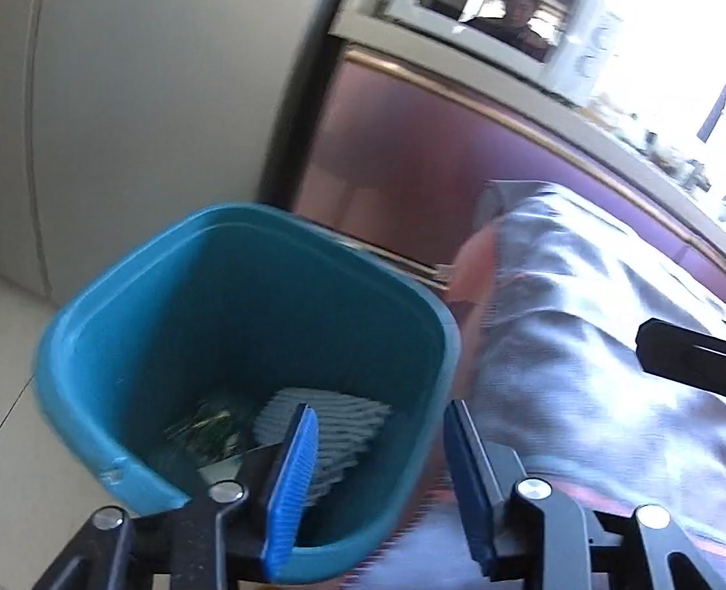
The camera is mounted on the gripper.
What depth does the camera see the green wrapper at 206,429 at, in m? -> The green wrapper at 206,429 sits about 0.330m away.
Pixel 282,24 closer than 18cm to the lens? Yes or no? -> no
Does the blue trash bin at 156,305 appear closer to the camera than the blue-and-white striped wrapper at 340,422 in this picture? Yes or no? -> yes
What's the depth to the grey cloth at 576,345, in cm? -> I'd estimate 18.6cm.
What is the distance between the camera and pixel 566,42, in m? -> It's about 0.599m away.
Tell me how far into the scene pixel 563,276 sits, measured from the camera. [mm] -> Close to 245mm.
